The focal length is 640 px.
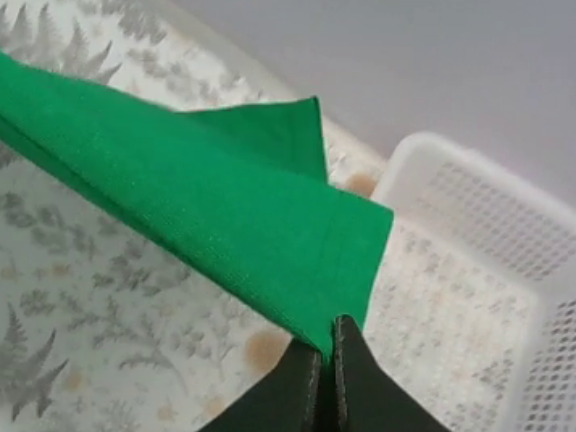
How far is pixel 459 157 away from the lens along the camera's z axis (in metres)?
0.587

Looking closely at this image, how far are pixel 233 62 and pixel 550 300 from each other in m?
0.426

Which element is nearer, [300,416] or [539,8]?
[300,416]

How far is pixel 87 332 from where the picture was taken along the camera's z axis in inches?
21.52

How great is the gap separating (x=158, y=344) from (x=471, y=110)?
355 mm

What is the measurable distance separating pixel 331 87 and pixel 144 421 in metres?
0.373

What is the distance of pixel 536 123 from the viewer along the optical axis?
0.557 metres

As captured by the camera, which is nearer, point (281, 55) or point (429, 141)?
point (429, 141)

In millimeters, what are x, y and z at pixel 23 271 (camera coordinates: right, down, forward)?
(-224, 48, 554)

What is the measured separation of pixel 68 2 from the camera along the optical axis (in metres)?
0.672

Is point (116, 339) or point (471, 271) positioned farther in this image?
point (471, 271)

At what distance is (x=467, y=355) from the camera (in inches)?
24.36

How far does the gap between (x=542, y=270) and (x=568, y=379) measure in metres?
0.123

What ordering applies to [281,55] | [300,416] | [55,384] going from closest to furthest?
[300,416] < [55,384] < [281,55]

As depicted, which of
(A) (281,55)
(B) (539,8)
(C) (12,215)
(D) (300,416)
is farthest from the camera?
(A) (281,55)

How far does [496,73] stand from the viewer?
54.1cm

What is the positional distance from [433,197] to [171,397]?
312 mm

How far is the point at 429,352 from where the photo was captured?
610 millimetres

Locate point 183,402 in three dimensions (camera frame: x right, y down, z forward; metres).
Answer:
(-0.089, 0.159, 0.541)

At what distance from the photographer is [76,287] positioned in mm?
559

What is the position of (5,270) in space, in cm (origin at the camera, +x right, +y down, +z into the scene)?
(-23.7, 4.6, 55.1)

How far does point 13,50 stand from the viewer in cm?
63.5

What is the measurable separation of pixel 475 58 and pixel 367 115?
0.501 ft
